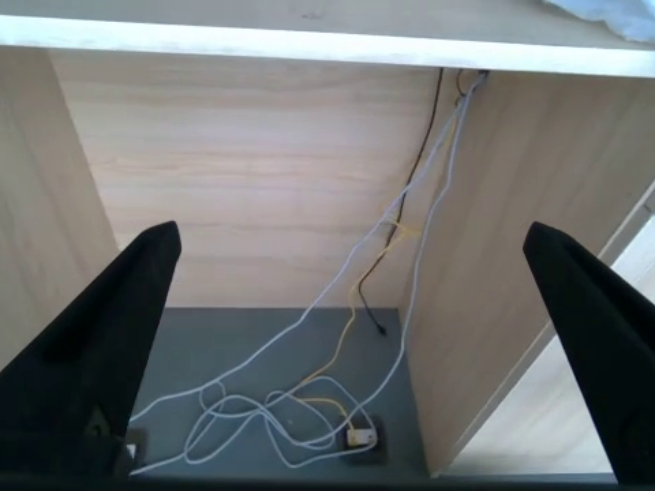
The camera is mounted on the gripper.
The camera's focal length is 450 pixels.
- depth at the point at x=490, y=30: 310 mm
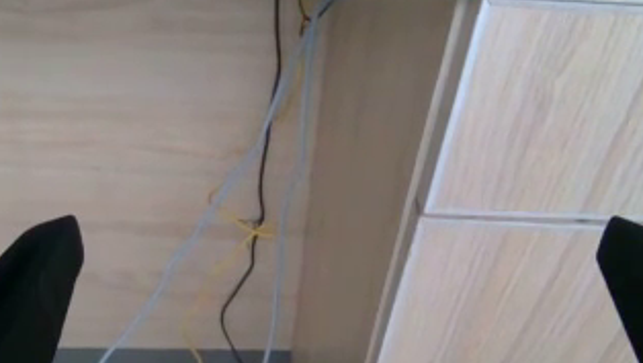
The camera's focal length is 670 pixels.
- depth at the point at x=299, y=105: 918 mm
